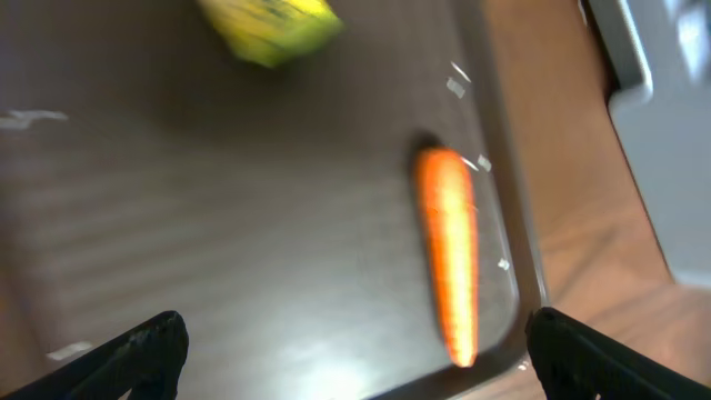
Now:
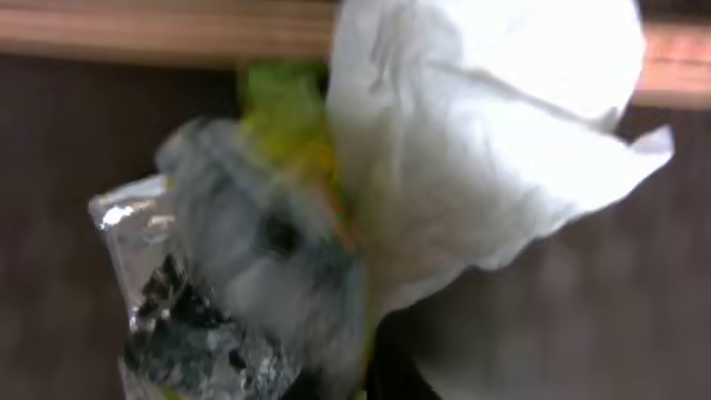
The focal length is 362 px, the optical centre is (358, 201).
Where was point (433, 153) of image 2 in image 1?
out of view
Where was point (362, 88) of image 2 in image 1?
out of view
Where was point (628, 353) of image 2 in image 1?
out of view
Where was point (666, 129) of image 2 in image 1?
out of view
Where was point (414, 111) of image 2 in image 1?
out of view
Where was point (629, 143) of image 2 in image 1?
out of view
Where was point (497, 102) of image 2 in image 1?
out of view
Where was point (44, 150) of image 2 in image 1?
out of view
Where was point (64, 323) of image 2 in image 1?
out of view
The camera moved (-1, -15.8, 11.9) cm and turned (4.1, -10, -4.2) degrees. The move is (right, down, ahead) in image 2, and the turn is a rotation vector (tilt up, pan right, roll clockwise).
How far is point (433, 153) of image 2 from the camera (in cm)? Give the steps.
In image 1: out of view, so can't triangulate
Depth ≈ 7.2 cm
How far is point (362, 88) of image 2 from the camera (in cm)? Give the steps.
In image 1: out of view, so can't triangulate
Depth ≈ 7.5 cm
